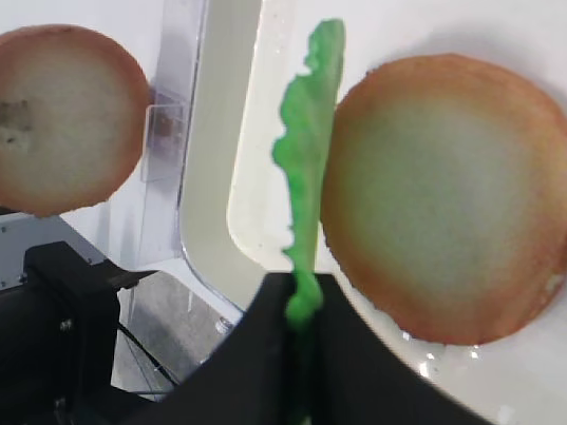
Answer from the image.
Input: Taking the spot at pixel (332, 408) as the closer one, how much farther is the spot at pixel (58, 422)? Report lengths in cm. Don't use digits.
Output: Thirty-five centimetres
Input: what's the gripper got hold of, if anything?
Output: a wavy green leafy piece
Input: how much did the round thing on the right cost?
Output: can't tell from a photo
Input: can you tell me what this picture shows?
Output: a close-up looking down past a dark gripper with a wavy bright green strip, over two round pale things with browned edges, one of them on a white surface and the other off to the left.
Input: Given the lettuce at (303, 174) and the spot at pixel (397, 416), return the one farther from the camera.
Output: The lettuce at (303, 174)
